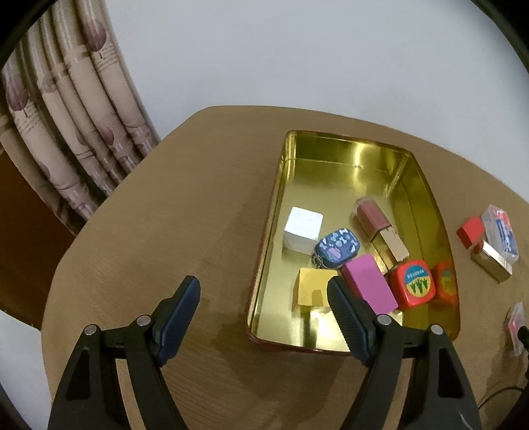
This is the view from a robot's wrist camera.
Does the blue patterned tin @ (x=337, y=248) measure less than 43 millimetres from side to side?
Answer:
Yes
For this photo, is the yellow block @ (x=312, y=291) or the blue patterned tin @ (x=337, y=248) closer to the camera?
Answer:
yellow block
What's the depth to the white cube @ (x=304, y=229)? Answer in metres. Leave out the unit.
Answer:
0.174
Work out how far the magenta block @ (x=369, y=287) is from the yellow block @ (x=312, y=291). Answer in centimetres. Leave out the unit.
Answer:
5.7
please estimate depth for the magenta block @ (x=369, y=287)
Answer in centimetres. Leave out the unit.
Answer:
15.3
